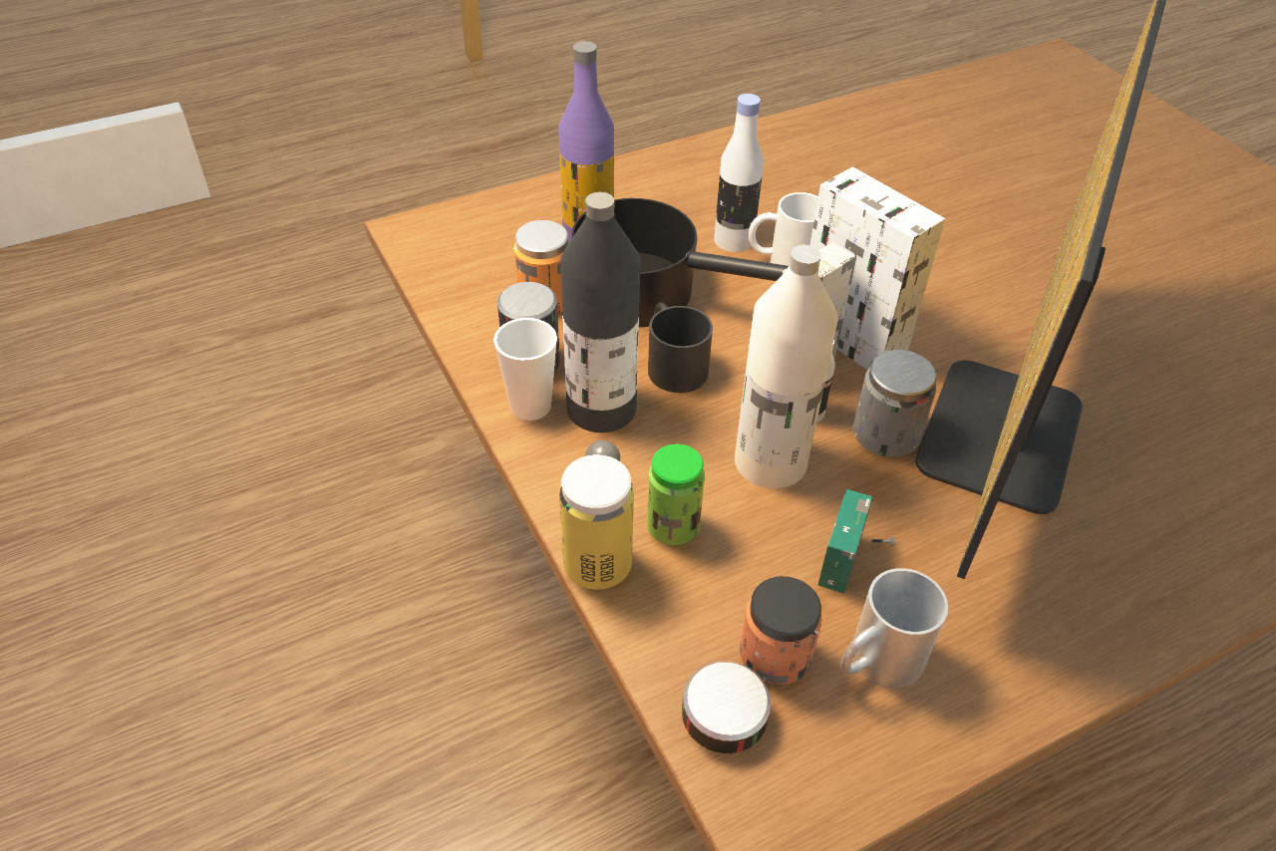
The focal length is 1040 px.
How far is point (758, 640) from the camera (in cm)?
101.1
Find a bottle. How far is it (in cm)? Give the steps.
Position in the image: (786, 374)
Edge pixels: (747, 358), (825, 374)
Apparent size = √((825 − 747)² + (374 − 358)²) = 80 px
Physical size ≈ 8.4 cm
Distance = focal length × physical size / apparent size = 1040 × 8.4 / 80 = 109.2 cm
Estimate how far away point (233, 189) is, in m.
2.868
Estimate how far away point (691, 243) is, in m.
1.446
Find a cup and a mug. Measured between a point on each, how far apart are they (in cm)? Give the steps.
Cup: at (527, 373), depth ≈ 123.1 cm
Mug: at (679, 361), depth ≈ 130.0 cm
Gap in the image plane ≈ 18.2 cm
Depth gap = 130.0 − 123.1 = 6.9 cm
Total distance = √(gap in the image plane² + depth gap²) = √(18.2² + 6.9²) = 19.5 cm
